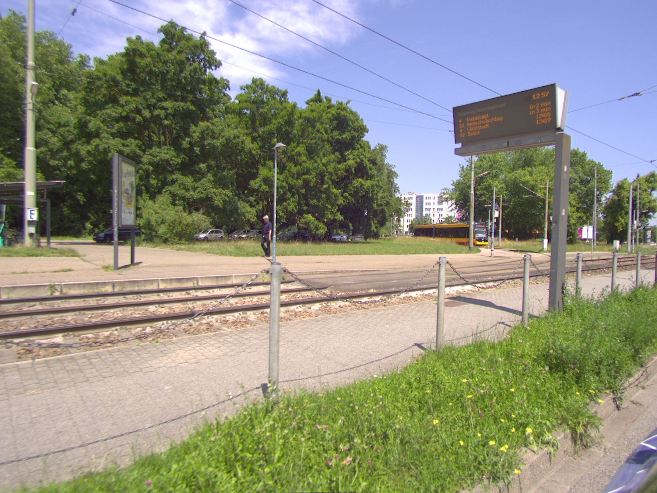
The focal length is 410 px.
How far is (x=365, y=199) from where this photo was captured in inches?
1828

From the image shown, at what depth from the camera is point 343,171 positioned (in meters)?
43.0

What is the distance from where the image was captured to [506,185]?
71.1m

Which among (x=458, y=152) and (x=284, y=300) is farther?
(x=284, y=300)

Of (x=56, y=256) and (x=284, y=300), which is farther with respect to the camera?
(x=56, y=256)

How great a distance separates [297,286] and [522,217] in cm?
7080

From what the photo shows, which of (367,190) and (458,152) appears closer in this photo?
(458,152)

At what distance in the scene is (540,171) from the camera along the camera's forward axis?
68.4 metres

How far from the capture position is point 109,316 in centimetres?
675

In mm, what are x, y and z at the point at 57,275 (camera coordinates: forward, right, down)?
(9519, -6342, 662)

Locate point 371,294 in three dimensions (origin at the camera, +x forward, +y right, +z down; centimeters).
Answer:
(957, 102, 109)

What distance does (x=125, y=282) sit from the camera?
30.8 ft

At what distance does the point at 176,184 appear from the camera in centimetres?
2737

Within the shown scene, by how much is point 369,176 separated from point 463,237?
19.9 meters

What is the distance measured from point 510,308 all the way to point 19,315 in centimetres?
793

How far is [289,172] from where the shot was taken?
33.3 m

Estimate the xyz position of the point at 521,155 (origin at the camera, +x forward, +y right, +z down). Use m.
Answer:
(75.11, 35.55, -16.05)

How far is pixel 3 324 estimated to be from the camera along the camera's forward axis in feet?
19.8

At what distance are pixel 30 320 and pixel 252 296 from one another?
4.08 m

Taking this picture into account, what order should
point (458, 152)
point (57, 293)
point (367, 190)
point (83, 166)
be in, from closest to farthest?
point (458, 152)
point (57, 293)
point (83, 166)
point (367, 190)

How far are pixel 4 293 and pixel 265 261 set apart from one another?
8.77m

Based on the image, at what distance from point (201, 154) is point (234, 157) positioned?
9.39ft

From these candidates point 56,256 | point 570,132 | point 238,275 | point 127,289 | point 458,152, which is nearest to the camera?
point 570,132
